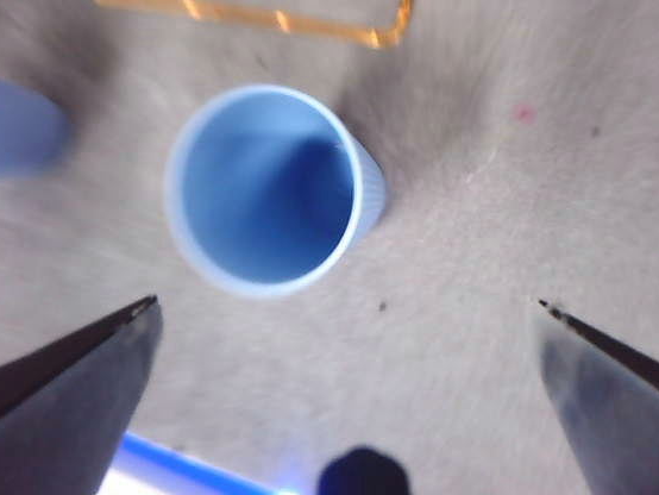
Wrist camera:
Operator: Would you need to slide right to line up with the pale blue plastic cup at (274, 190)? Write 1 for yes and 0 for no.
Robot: 0
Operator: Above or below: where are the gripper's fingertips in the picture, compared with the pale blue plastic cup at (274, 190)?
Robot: The gripper's fingertips appear below the pale blue plastic cup at (274, 190) in the picture.
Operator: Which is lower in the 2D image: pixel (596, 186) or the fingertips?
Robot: In the 2D image, the fingertips appear lower than pixel (596, 186).
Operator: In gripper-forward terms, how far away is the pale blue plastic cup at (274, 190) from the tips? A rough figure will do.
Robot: Close to 17 cm.
